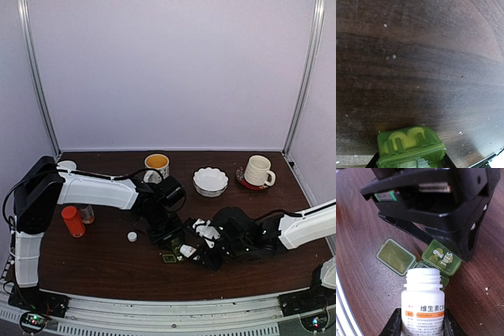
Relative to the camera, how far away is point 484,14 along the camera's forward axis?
0.065m

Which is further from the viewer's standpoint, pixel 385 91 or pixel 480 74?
pixel 480 74

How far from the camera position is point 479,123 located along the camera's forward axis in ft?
0.469

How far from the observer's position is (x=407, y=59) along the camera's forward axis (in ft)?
0.200

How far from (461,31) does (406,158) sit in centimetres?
7.5

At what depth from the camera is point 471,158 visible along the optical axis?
24.8 cm

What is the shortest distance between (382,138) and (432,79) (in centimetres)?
4.8

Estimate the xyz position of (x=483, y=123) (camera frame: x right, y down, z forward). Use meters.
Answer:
(0.082, 0.048, 0.150)

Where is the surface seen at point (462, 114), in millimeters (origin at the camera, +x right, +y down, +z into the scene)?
(38, 26, 111)

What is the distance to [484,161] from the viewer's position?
374mm

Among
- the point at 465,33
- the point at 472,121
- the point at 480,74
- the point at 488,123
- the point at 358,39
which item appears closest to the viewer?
the point at 358,39

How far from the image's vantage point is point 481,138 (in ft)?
0.606

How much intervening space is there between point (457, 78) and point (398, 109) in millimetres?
42

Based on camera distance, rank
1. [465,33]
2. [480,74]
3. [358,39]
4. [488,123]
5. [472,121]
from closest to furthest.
[358,39]
[465,33]
[480,74]
[472,121]
[488,123]

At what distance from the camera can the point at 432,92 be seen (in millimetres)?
80

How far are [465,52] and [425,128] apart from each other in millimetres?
56

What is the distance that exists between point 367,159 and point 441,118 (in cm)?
7.0

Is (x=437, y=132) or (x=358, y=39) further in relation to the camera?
(x=437, y=132)

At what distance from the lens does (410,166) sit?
70 mm

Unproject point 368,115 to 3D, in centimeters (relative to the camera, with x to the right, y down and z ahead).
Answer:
(-2.8, 1.7, 6.8)

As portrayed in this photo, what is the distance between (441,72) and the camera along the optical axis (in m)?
0.074

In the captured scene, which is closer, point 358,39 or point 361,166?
point 358,39
